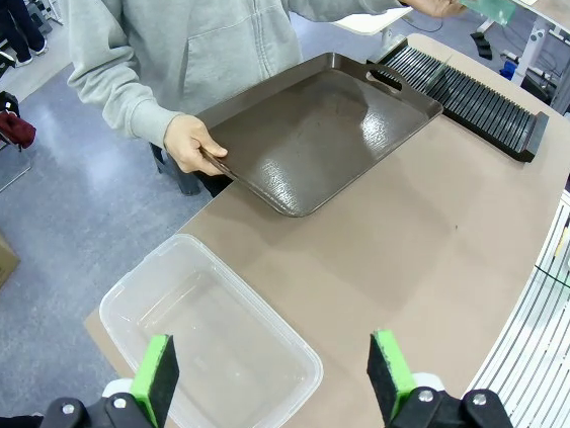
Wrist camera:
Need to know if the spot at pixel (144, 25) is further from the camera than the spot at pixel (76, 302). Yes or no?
No.
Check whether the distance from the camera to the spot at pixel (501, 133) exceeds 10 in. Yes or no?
Yes.
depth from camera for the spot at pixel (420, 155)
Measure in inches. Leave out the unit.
29.4
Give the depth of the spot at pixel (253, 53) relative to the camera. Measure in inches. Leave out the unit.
27.3
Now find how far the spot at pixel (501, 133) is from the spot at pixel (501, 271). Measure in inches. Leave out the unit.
13.7
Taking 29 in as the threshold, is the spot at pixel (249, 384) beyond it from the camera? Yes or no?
No.
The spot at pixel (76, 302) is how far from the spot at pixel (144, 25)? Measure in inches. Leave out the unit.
56.2
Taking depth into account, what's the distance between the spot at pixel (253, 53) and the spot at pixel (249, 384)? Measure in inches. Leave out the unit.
24.3
